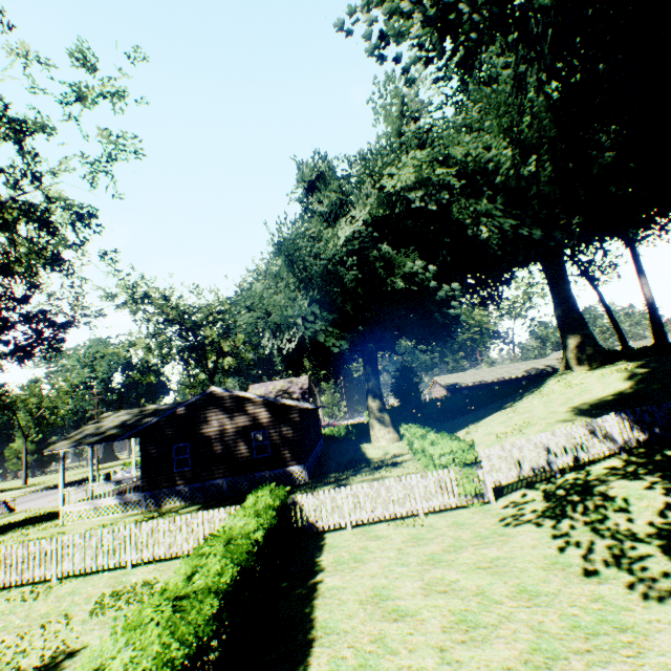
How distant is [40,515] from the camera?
24984 millimetres

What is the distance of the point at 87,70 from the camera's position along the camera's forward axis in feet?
43.8

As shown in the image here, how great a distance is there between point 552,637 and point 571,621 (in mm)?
587

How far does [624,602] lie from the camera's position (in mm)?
5832

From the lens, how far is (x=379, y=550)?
31.1ft

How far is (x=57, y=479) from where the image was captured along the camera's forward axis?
202 feet

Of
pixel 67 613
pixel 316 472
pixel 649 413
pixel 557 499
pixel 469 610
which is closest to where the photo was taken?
pixel 469 610

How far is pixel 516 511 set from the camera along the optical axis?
10.6m

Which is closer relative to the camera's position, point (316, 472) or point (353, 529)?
point (353, 529)

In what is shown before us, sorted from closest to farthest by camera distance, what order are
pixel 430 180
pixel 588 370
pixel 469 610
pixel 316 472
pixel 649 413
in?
1. pixel 469 610
2. pixel 649 413
3. pixel 430 180
4. pixel 316 472
5. pixel 588 370

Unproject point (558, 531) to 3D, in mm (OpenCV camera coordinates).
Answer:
(5873, 5154, 8844)

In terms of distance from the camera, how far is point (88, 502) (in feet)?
67.1

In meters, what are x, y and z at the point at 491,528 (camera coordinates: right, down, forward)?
(4.48, 5.57, 9.66)

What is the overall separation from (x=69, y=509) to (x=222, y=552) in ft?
68.5

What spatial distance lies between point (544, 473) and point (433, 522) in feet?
16.4

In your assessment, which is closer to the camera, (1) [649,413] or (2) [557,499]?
(2) [557,499]

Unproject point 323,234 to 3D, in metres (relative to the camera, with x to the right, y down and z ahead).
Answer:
(-0.78, -6.56, 21.77)

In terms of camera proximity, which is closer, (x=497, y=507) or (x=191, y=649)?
(x=191, y=649)

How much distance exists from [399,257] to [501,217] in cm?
914

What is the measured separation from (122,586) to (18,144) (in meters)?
16.6

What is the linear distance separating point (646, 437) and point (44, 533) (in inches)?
1159

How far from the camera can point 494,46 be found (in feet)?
77.5

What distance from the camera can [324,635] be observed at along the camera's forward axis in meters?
6.29
